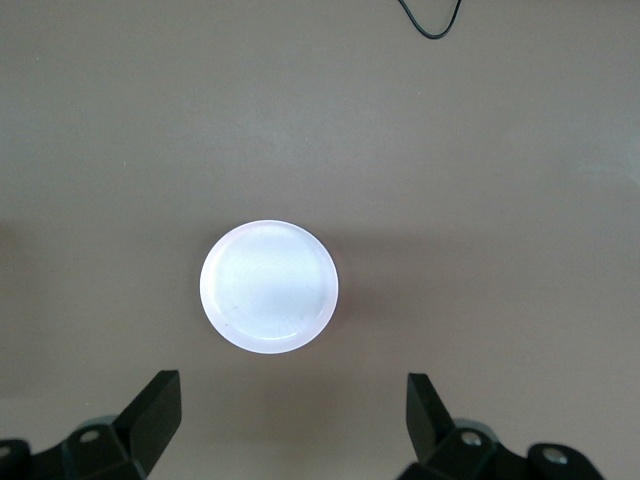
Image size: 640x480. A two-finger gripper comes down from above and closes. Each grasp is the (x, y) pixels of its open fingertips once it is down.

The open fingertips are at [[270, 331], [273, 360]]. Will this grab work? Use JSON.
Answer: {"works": true}

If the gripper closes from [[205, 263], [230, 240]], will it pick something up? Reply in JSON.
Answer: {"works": false, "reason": "too_narrow"}

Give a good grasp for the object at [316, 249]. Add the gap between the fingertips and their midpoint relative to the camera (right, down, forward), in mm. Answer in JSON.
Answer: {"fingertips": [[312, 302], [339, 312]], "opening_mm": 41, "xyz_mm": [5, 91, 536]}

